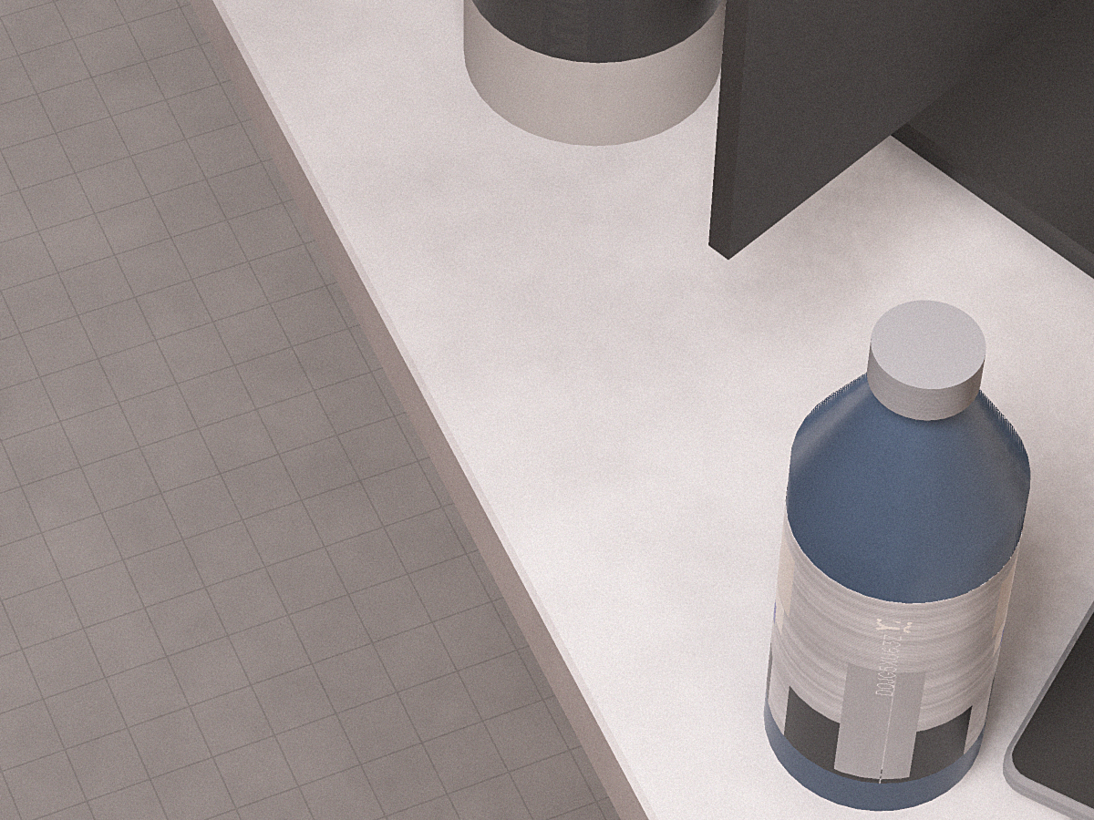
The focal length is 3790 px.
3D distance between the surface at (230, 289) and the surface at (458, 495) = 1.00 meters
the surface at (829, 755) → the bottle at (895, 569) length = 0.10 meters
nearer of the bottle at (895, 569) and the surface at (249, 506) = the bottle at (895, 569)
distance from camera to the surface at (50, 692) = 2.01 meters
distance the surface at (571, 27) to the surface at (50, 692) = 0.88 meters
